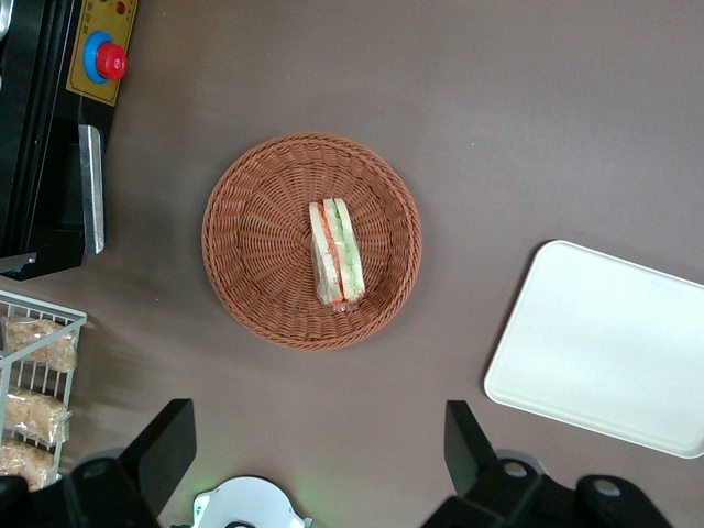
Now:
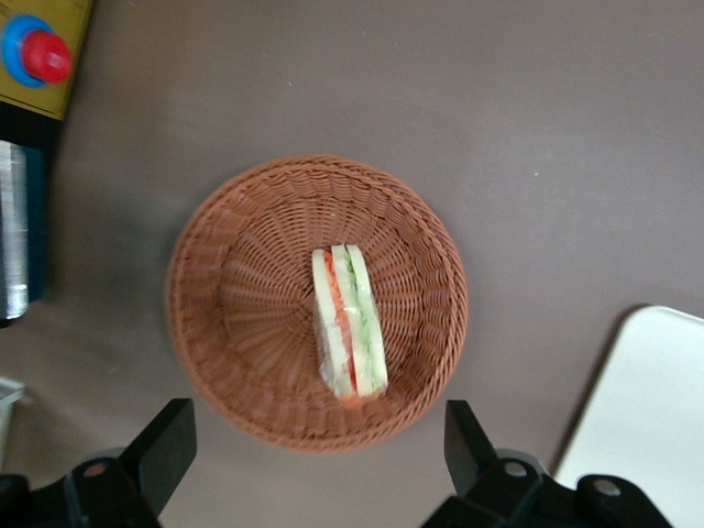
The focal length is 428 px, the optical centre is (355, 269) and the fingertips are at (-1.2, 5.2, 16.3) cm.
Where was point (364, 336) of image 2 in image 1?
[348, 260]
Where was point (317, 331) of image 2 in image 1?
[314, 262]
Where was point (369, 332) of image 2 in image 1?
[351, 257]
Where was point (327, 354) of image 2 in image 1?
[322, 276]
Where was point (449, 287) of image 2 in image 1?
[408, 227]
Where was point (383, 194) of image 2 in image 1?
[360, 160]
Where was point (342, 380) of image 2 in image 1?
[334, 288]
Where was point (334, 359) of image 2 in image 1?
[328, 275]
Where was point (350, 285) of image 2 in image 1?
[337, 226]
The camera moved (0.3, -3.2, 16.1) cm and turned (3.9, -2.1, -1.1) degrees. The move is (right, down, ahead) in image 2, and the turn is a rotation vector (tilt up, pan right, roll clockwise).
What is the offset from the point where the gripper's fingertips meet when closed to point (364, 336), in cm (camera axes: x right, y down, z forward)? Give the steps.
In image 1: (348, 260)
Lens distortion: small
Corrected for the turn = (348, 260) rotated by (-3.9, 2.1, 1.1) degrees = (364, 289)
Shift in y = 289 - 336 = -47 px
Pixels from centre = 289 - 269 = 20 px
Depth = (focal length * move down - pixels from centre * move ahead) / shift = (428 * (-3.2) - 20 * 16.1) / (-47) = (-1369.6 - 322) / (-47) = -1691.6 / (-47) = 36.0 cm
Right of the camera = (x - centre x) * depth / focal length = (364 - 355) * 36.0 / 428 = 0.8 cm
Down from the camera = (y - centre y) * depth / focal length = (336 - 269) * 36.0 / 428 = 5.6 cm
From the fingertips = (right, down, depth) - fingertips = (0.8, 5.6, 36.0) - (-1.2, 5.2, 16.3) = (2.0, 0.4, 19.7) cm
Would closing now pinch that exact spot? no
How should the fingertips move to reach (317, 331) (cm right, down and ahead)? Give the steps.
In image 1: (314, 262)
Lens distortion: small
Corrected for the turn = (314, 262) rotated by (-3.9, 2.1, 1.1) degrees = (330, 290)
Shift in y = 290 - 331 = -41 px
Pixels from centre = 290 - 269 = 21 px
Depth = (focal length * move down - pixels from centre * move ahead) / shift = (428 * (-3.2) - 21 * 16.1) / (-41) = (-1369.6 - 338.1) / (-41) = -1707.7 / (-41) = 41.7 cm
Right of the camera = (x - centre x) * depth / focal length = (317 - 355) * 41.7 / 428 = -3.7 cm
Down from the camera = (y - centre y) * depth / focal length = (331 - 269) * 41.7 / 428 = 6.0 cm
From the fingertips = (right, down, depth) - fingertips = (-3.7, 6.0, 41.7) - (-1.2, 5.2, 16.3) = (-2.5, 0.8, 25.4) cm
Would closing now pinch that exact spot? no
